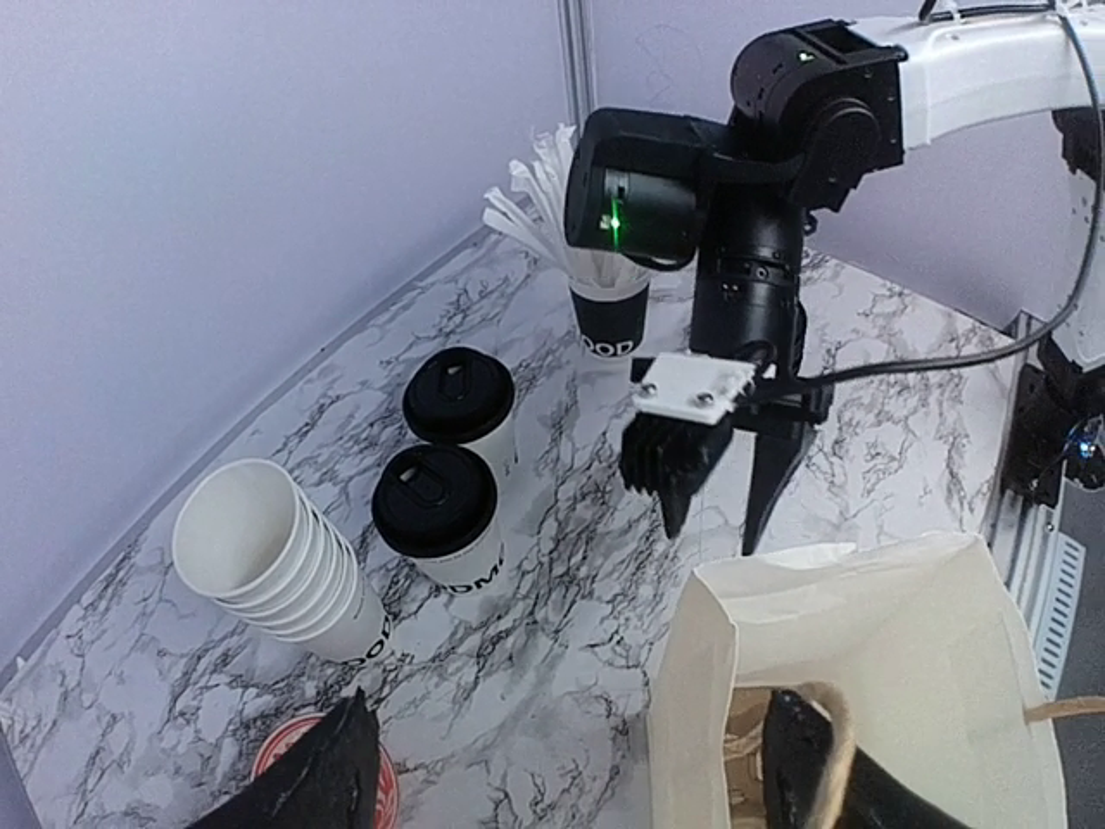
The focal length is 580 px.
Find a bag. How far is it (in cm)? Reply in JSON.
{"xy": [903, 638], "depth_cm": 21.9}
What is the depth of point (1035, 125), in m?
0.456
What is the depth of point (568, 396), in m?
0.585
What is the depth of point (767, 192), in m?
0.257
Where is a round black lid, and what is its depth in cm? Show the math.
Location: (435, 496)
Opposite edges: (372, 501), (496, 501)
Span in the image = 496 - 372 = 124 px
Physical span ≈ 8.6 cm
Distance from the camera = focal length · physical span / span in the image = 580 · 8.6 / 124 = 40.2 cm
